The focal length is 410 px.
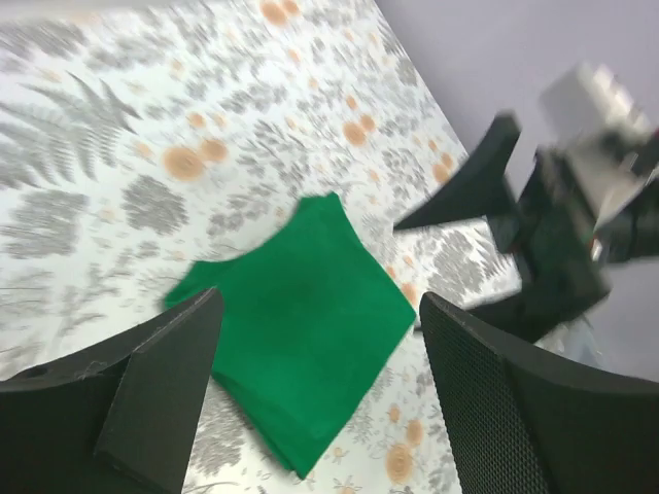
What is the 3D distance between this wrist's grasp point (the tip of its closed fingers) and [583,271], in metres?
0.16

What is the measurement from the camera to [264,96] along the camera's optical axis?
50.8 centimetres

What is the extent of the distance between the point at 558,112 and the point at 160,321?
21.3cm

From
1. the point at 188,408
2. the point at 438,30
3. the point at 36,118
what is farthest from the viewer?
the point at 438,30

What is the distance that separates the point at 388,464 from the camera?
453 millimetres

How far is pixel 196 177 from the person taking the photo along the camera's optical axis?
42.4cm

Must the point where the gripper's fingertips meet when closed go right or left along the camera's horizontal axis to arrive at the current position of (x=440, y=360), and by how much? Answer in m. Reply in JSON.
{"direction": "right", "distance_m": 0.038}

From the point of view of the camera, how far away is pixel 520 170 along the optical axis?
72.6 cm

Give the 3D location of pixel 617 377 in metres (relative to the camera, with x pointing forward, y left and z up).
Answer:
(0.074, -0.055, -0.024)

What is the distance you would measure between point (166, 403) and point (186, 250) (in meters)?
0.31

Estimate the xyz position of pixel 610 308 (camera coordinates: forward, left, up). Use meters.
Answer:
(0.764, -0.553, -0.110)

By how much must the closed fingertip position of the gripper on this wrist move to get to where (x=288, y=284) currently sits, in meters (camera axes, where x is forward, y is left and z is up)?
(0.288, 0.034, -0.018)

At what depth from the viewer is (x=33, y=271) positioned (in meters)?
0.32

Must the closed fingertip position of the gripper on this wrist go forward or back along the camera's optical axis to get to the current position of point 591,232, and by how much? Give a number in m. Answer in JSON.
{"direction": "forward", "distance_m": 0.073}

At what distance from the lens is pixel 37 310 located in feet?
1.03

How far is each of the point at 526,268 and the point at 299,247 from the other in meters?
0.26

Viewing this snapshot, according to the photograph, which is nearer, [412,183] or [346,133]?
[346,133]

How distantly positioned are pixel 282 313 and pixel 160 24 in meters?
0.35

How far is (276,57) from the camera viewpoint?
1.775 ft

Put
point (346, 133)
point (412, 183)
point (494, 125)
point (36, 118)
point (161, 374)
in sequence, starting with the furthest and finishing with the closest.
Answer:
point (412, 183) > point (346, 133) > point (36, 118) > point (494, 125) > point (161, 374)

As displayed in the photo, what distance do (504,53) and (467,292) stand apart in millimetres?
399

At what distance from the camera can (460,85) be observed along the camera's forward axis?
28.43 inches

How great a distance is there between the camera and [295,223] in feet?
1.54

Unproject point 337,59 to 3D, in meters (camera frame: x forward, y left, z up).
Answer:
(0.611, -0.024, 0.291)

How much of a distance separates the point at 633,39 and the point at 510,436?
2.299ft

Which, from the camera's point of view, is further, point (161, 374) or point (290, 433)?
point (290, 433)

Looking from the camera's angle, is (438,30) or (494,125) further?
(438,30)
